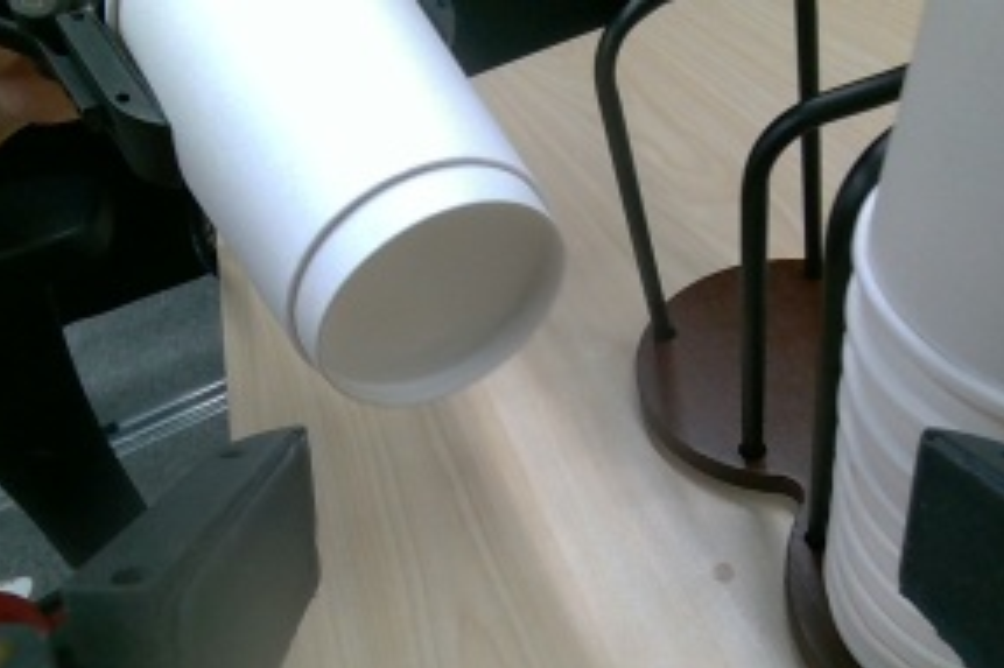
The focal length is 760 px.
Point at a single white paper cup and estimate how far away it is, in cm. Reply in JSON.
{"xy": [358, 194], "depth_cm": 14.3}
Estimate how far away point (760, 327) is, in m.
0.20
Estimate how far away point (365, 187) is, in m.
0.14
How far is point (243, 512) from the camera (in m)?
0.08
